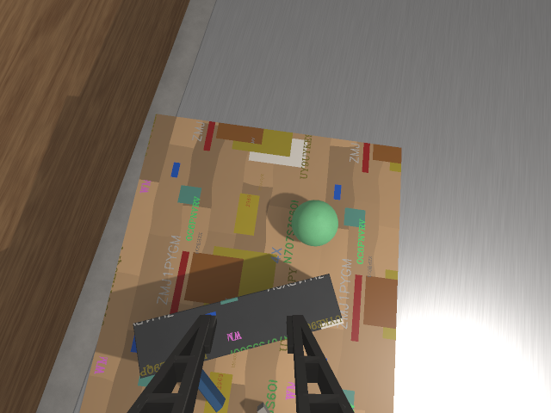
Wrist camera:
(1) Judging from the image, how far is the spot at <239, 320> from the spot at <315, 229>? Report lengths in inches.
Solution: 5.1 inches
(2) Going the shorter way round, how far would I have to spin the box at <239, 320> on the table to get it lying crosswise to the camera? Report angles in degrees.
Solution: 14 degrees
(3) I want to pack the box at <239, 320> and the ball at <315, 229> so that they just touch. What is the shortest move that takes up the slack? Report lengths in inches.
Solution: 1.5 inches
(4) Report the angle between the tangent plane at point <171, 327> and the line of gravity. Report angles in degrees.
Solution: 90 degrees
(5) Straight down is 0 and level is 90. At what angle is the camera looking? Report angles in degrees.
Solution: 17 degrees
